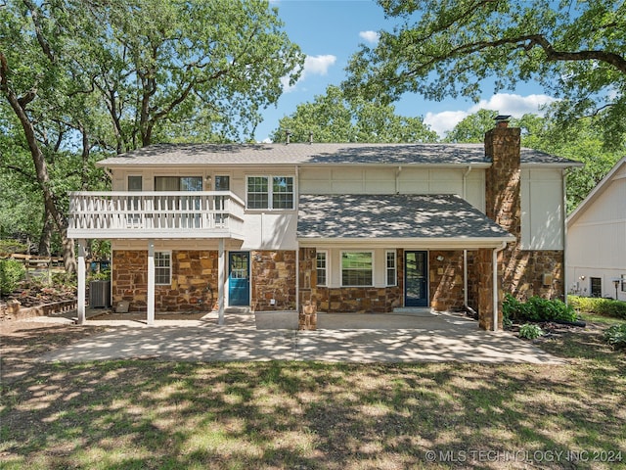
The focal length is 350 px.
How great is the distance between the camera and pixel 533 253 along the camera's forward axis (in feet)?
38.5

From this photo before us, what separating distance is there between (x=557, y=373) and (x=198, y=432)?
6.13 meters

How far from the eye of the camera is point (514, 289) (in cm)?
1158

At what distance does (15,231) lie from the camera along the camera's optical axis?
3719 centimetres

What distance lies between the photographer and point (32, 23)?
13.6 metres

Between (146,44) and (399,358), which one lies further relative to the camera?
(146,44)

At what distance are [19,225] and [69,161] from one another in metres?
20.4

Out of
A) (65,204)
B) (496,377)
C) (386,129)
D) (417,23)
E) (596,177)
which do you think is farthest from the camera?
(386,129)

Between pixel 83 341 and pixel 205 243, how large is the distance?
4.48 metres

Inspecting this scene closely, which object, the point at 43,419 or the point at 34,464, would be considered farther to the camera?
the point at 43,419

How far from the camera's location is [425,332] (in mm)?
9195

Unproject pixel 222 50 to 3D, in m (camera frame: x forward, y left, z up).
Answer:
(16.12, 4.22, 8.59)

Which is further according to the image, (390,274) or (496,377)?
(390,274)

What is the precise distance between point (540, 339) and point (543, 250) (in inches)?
172

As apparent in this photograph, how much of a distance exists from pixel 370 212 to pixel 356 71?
5.70m

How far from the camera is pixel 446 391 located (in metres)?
5.39

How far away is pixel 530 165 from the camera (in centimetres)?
1155

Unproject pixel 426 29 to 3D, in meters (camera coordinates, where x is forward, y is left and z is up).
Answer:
(11.28, -3.72, 6.68)

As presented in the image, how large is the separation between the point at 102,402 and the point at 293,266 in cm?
739

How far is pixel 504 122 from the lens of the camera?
11703 millimetres

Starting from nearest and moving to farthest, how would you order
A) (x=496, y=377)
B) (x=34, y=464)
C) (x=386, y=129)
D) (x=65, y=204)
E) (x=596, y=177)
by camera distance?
(x=34, y=464)
(x=496, y=377)
(x=65, y=204)
(x=596, y=177)
(x=386, y=129)

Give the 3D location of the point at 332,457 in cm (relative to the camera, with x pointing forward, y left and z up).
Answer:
(369, -20, -237)

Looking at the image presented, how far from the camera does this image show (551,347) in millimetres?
7902
